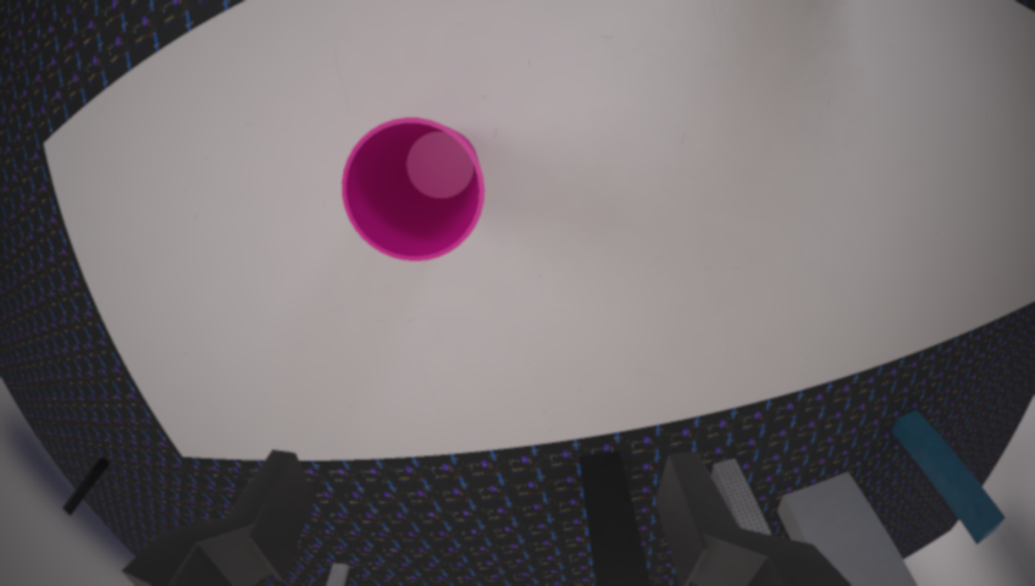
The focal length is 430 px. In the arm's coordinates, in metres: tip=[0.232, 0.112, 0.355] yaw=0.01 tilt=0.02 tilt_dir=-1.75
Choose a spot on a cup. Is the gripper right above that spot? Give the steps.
Cup: at (413, 188)
Spot straight below the gripper: (505, 199)
Offset right in the picture ≈ -0.073 m
Offset up in the picture ≈ 0.014 m
Picture right, in the arm's axes = (cos(yaw), sin(yaw)) = (cos(0.01), sin(0.01)) = (1.000, 0.010)
Picture up, in the arm's axes = (-sin(yaw), cos(yaw)) = (-0.010, 1.000)
Move = offset right * picture right + offset up * picture up = -0.073 * (1.000, 0.010) + 0.014 * (-0.010, 1.000) = (-0.073, 0.013) m
Target = tip + move = (0.232, 0.112) + (-0.073, 0.013) = (0.159, 0.125) m
Distance to move = sqrt((-0.073)^2 + 0.013^2) = 0.074 m
Lined up (within 0.02 m)? 0.074 >= 0.02, so no
